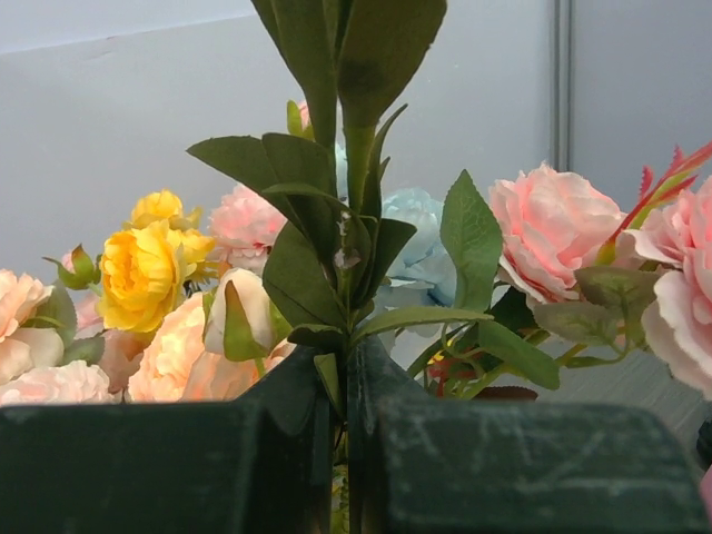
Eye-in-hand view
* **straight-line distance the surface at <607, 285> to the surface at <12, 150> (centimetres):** 50.3
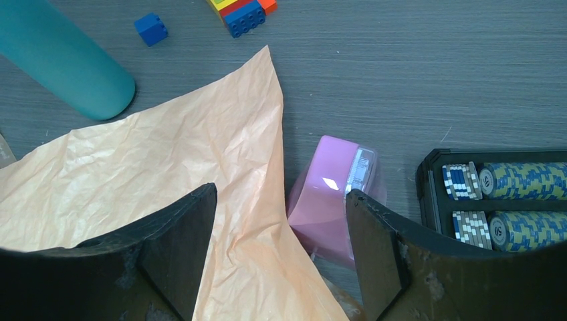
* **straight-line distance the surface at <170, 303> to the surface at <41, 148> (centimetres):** 49.5
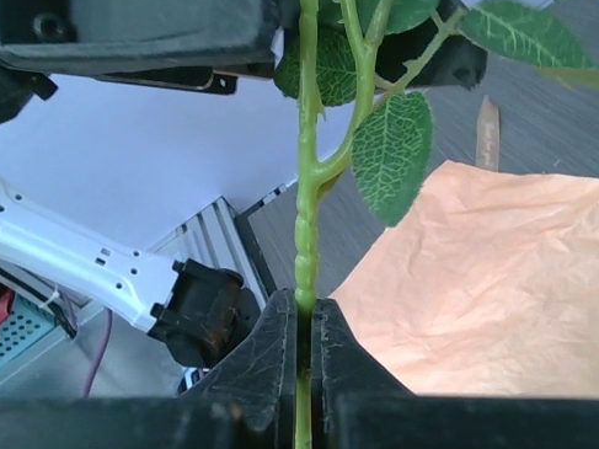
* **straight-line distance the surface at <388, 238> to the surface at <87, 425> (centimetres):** 56.9
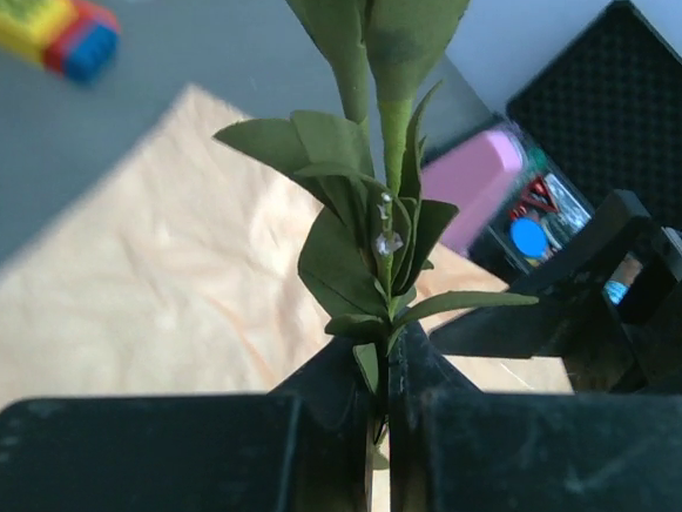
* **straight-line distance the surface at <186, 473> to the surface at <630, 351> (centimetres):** 22.2
